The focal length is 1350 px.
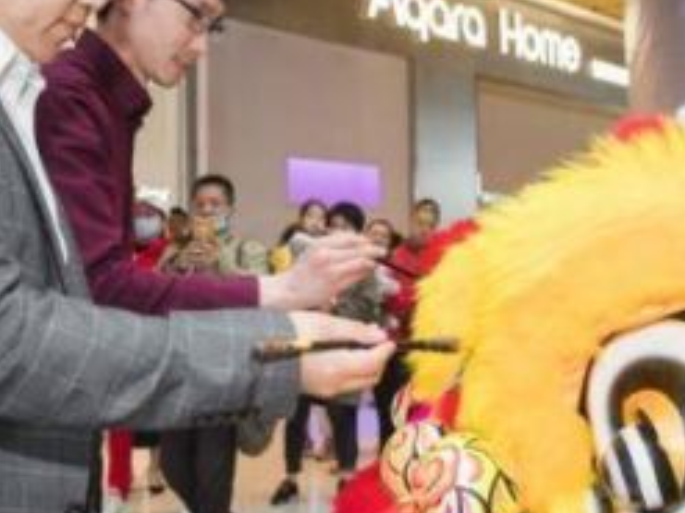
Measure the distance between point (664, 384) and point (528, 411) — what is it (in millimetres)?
110

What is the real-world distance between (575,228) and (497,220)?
0.28 feet

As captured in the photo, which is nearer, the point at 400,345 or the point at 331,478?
the point at 400,345

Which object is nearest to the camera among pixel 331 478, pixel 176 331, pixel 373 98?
pixel 176 331

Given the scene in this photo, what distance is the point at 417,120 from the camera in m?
10.4

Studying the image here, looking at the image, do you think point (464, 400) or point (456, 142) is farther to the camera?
point (456, 142)

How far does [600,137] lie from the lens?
1.13 metres

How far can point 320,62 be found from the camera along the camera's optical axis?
9.64 m

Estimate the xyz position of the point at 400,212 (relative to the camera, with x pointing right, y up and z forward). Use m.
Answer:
(0.45, 0.34, 10.39)

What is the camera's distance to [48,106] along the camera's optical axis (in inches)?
69.8

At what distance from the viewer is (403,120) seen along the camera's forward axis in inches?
408

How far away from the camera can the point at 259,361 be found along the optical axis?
3.29ft

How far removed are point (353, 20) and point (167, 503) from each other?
16.4 ft

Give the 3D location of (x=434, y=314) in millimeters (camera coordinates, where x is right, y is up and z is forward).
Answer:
(82, -51, 1193)

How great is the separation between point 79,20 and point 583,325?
0.50m

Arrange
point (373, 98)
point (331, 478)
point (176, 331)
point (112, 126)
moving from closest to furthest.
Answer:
1. point (176, 331)
2. point (112, 126)
3. point (331, 478)
4. point (373, 98)

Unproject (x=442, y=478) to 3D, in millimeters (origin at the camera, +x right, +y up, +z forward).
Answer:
(77, -170, 1035)

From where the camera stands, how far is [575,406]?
1.06 m

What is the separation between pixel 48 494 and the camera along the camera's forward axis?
1055 millimetres

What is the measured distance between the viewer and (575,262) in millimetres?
1041

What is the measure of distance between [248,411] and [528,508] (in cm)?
24

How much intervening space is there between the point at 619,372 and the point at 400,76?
945 cm
